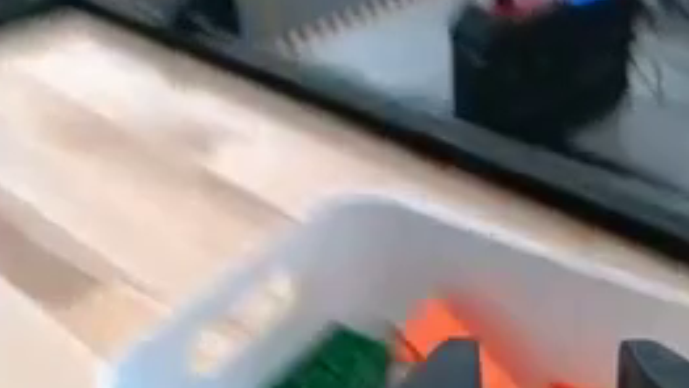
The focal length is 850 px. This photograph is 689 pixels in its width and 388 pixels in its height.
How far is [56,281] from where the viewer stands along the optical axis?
0.462 metres

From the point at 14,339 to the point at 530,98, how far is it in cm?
179.5

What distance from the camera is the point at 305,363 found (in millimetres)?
352

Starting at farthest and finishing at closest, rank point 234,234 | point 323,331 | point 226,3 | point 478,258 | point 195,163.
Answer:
point 226,3 > point 195,163 > point 234,234 > point 323,331 > point 478,258

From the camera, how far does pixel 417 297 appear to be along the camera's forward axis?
0.352 m

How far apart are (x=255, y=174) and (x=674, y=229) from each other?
25.2cm

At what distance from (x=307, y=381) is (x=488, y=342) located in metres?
0.074

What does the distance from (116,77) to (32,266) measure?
0.234 m

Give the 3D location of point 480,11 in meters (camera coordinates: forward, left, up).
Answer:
(2.004, -0.326, 0.429)

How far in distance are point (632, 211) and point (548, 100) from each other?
5.705 ft

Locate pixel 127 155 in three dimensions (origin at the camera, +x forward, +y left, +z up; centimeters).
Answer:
(56.8, 13.4, 2.3)

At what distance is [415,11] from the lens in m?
3.003

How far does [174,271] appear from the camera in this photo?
1.506ft

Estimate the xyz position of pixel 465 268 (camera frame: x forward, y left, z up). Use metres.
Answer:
(0.332, -0.048, -0.030)

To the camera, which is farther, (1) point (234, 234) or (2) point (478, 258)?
(1) point (234, 234)

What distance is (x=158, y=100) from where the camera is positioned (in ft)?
2.090

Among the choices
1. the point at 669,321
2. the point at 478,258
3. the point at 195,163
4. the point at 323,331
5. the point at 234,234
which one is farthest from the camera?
the point at 195,163

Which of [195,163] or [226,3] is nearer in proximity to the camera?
[195,163]

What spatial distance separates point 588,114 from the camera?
2227 millimetres

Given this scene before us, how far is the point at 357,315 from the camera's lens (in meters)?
0.363

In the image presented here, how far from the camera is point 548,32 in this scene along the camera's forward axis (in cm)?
202.6
